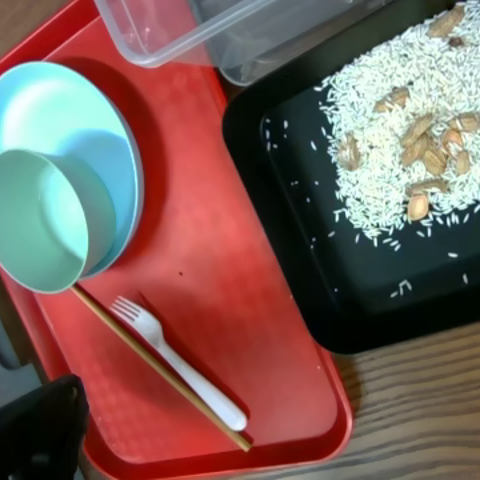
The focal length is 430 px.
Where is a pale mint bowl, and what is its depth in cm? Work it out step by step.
Location: (47, 214)
Edge pixels: (47, 155), (47, 292)
Apparent size = 292 - 155 = 137 px
Actual size ≈ 11.8 cm
Distance = focal length * actual size / apparent size = 430 * 11.8 / 137 = 37.0 cm
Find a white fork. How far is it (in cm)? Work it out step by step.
Location: (142, 320)
Edge pixels: (118, 299), (246, 425)
Apparent size = sqrt((246 - 118)^2 + (425 - 299)^2) = 180 px
Actual size ≈ 16.0 cm
Distance = focal length * actual size / apparent size = 430 * 16.0 / 180 = 38.2 cm
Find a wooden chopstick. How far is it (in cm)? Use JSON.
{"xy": [178, 384], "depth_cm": 38.7}
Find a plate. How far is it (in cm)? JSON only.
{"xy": [47, 114], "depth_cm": 37.0}
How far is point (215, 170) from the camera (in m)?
0.333
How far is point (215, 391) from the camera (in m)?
0.374
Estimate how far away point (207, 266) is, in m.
0.355
